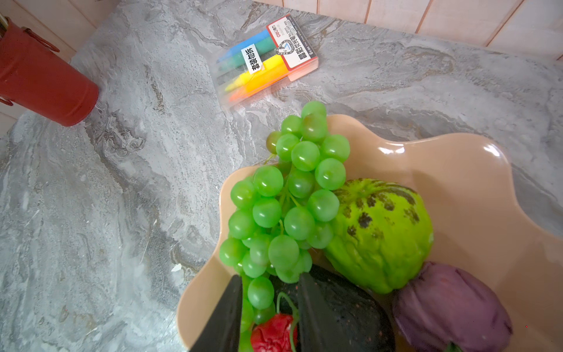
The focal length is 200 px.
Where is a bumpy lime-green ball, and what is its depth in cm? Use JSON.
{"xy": [378, 248], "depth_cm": 11.4}
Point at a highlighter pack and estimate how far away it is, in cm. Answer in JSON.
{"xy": [274, 57], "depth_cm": 25.9}
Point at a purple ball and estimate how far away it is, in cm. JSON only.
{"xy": [448, 308], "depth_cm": 11.3}
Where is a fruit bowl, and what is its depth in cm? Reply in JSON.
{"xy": [454, 167], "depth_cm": 13.9}
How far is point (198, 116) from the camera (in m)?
0.283
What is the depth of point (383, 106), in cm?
22.2
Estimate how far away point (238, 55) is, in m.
0.279
